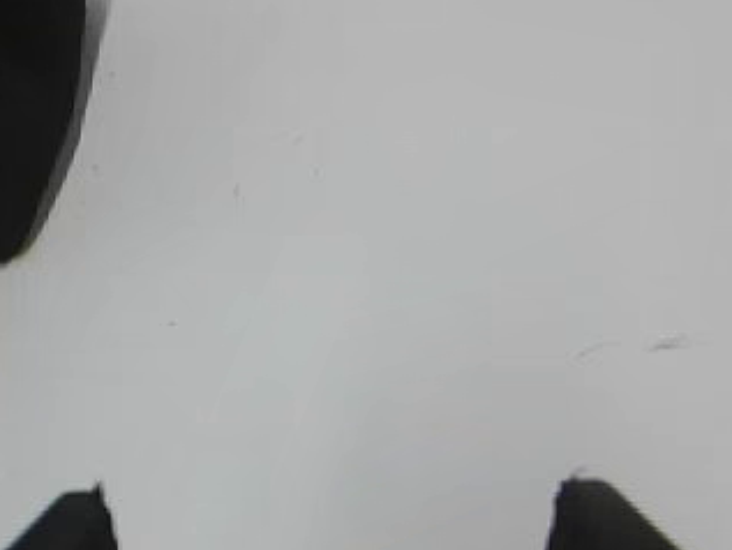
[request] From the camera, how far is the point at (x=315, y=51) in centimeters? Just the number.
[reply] 48.5
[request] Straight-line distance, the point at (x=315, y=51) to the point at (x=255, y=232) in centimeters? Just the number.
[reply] 9.7
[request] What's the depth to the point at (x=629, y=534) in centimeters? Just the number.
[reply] 10.4
